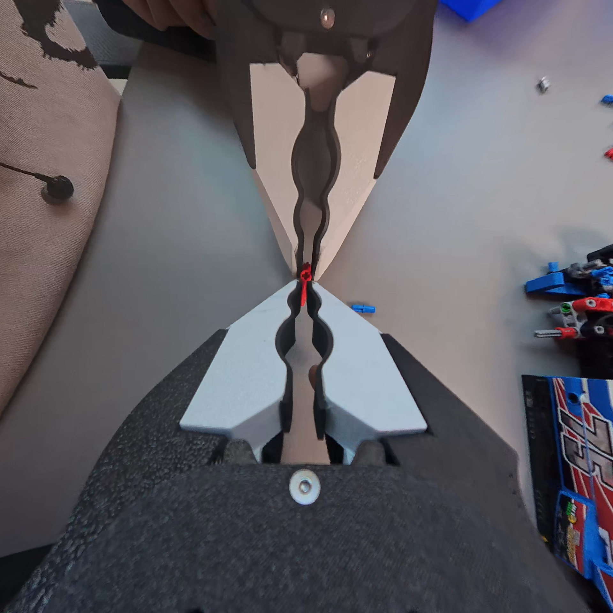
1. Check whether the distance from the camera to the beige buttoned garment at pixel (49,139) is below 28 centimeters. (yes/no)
yes
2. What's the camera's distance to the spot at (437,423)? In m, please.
0.065 meters
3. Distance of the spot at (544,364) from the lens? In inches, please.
6.8 inches
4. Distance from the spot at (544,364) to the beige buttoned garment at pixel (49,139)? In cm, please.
34.9 centimeters
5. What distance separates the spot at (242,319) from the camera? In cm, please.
10.1 centimeters
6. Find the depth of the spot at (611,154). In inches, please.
8.2 inches
